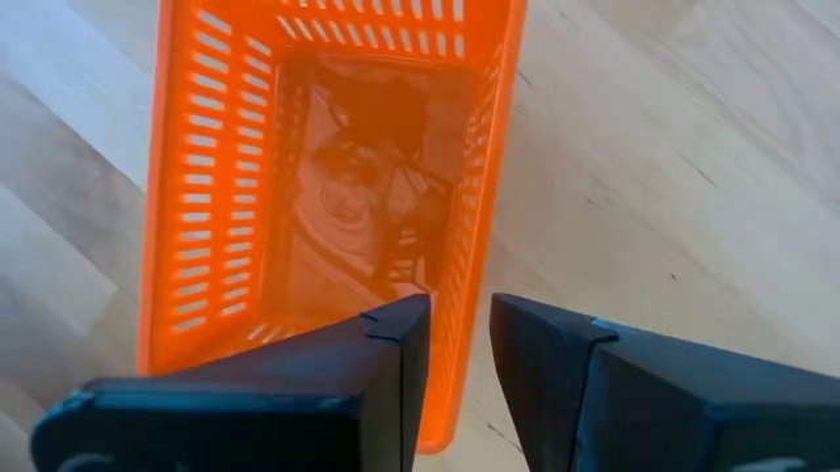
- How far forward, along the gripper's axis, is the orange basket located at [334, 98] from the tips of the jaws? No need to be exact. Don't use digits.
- one hundred six millimetres
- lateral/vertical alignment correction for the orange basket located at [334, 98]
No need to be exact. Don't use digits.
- fifty-one millimetres to the left, then fifty millimetres up
